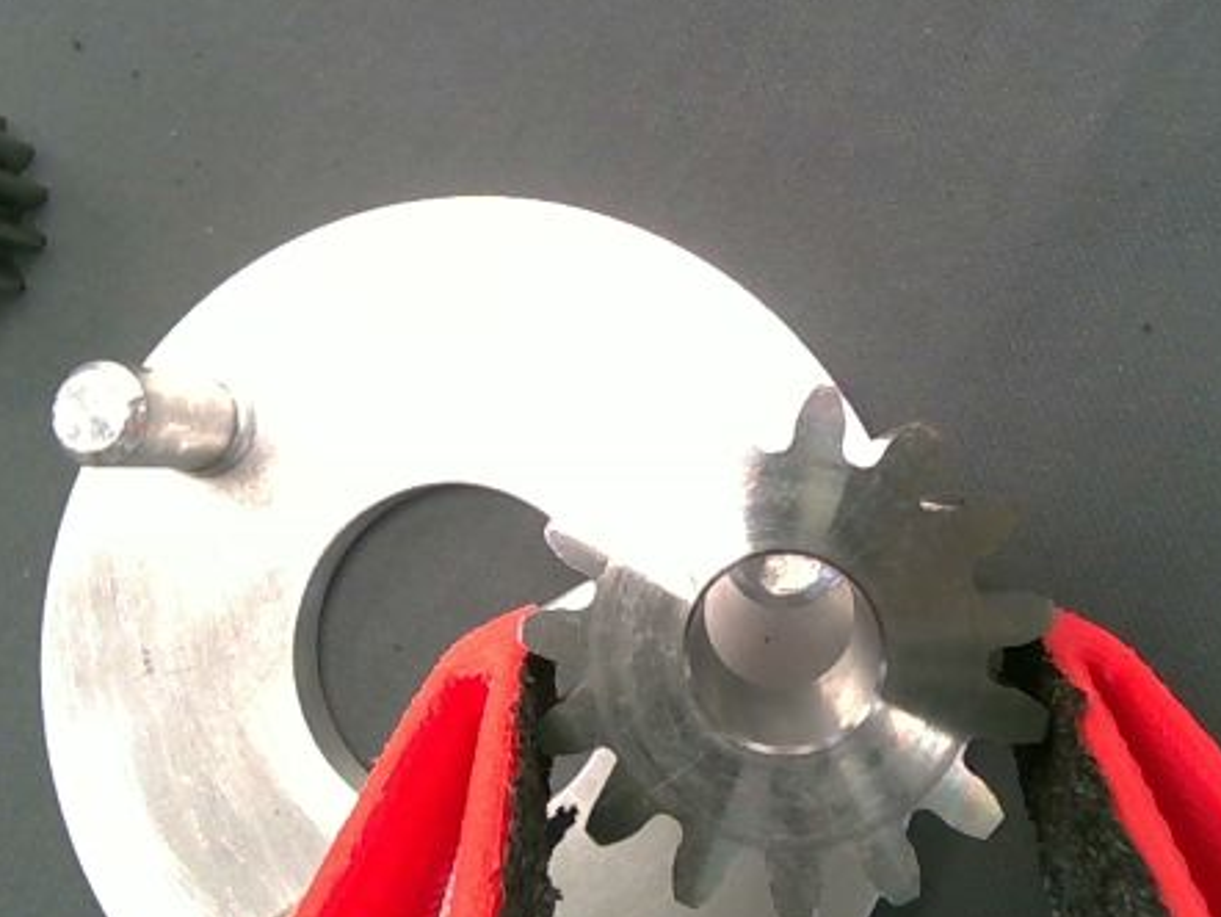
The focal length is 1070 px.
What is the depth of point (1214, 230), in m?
0.150
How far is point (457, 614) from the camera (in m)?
0.160
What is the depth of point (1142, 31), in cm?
15.4
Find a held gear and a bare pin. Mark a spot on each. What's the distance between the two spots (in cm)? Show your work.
Held gear: pixel (785, 691), depth ≈ 8.7 cm
Bare pin: pixel (136, 412), depth ≈ 14.0 cm
Difference across the image ≈ 8.4 cm
Depth difference = 14.0 − 8.7 = 5.3 cm
Straight-line distance = √(difference across the image² + depth difference²) = √(8.4² + 5.3²) = 9.9 cm
